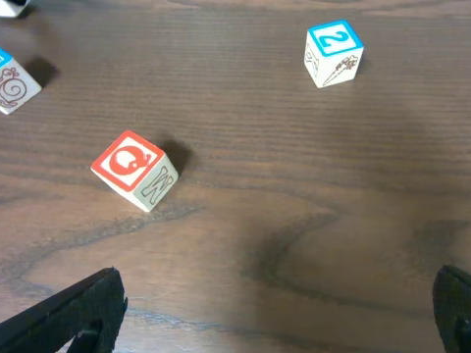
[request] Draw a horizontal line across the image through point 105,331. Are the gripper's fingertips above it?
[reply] Yes.
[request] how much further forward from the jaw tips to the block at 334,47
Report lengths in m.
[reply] 0.152 meters.
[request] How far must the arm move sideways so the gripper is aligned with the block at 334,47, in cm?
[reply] Right: 3.9 centimeters.
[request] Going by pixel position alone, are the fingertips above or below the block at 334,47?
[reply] Below.
